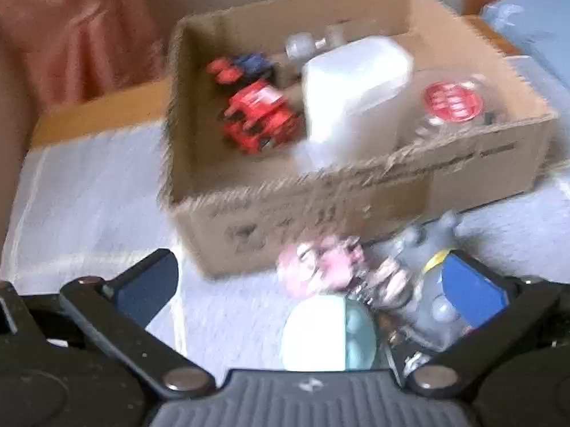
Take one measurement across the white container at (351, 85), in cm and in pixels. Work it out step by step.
Actual span ≈ 6.1 cm
Edge pixels: (304, 104), (400, 98)
Apparent span = √((400 - 304)² + (104 - 98)²) = 96 px
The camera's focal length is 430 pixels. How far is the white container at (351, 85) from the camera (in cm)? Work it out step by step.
Depth = focal length × actual span / apparent span = 430 × 6.1 / 96 = 27.3 cm
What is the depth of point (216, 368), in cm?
22.4
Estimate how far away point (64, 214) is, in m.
0.31
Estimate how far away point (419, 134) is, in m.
0.28
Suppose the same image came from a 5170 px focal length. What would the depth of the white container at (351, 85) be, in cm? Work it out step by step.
Depth = focal length × actual span / apparent span = 5170 × 6.1 / 96 = 328.5 cm
